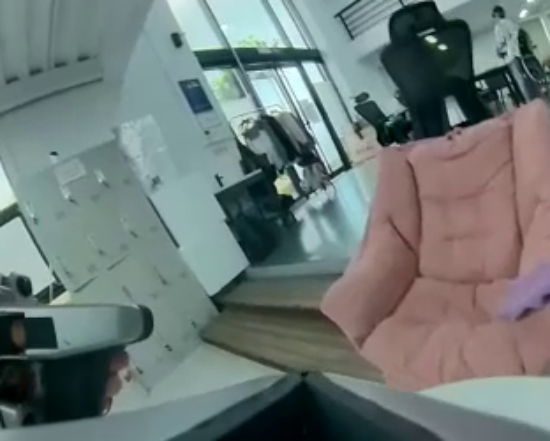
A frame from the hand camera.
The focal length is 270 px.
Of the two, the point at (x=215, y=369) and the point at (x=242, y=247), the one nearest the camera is the point at (x=215, y=369).
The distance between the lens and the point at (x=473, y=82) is 1.13 m.
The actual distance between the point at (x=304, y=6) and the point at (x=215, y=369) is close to 6.74 m.
